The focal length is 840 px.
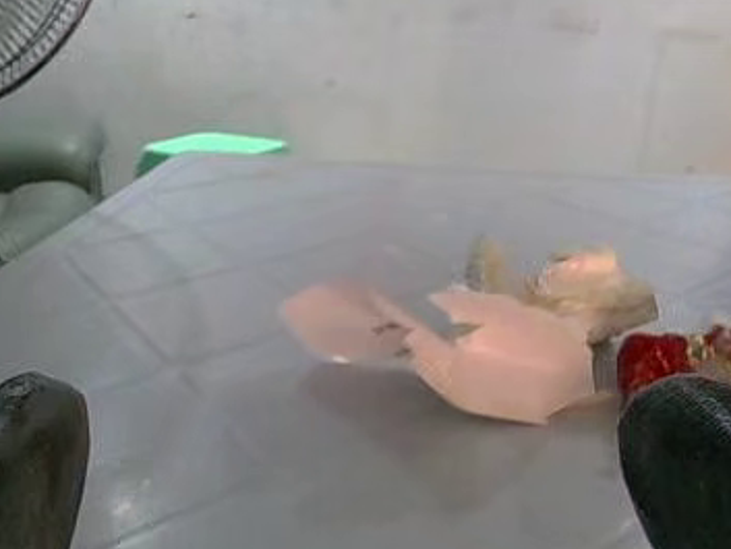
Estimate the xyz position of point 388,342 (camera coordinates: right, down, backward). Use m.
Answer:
(0.010, 0.033, -0.404)

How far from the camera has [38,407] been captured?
86 mm

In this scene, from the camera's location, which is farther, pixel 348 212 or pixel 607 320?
pixel 348 212

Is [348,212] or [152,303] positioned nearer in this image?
[152,303]

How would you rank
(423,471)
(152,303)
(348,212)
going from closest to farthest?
1. (423,471)
2. (152,303)
3. (348,212)

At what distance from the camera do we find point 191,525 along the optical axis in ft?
0.96

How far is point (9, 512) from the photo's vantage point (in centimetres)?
7.0

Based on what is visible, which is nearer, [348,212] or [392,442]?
[392,442]

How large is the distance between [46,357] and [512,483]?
24.1cm

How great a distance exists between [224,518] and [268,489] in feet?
0.08

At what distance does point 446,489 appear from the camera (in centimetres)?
32.3

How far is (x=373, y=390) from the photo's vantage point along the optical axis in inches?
15.51

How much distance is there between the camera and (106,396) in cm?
37.9

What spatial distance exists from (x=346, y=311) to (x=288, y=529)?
137 mm

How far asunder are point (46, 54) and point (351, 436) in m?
0.58

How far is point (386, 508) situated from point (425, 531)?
0.02 metres

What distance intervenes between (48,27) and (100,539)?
0.62m

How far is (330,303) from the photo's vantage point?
0.41 meters

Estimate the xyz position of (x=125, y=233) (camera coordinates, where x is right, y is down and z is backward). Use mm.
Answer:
(-190, -33, -655)

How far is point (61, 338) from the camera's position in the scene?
1.440 feet

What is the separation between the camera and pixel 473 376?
0.35 metres

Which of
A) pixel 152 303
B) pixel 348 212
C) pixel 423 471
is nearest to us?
pixel 423 471

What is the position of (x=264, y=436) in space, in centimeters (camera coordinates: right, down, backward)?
(-4.4, 6.9, -35.2)
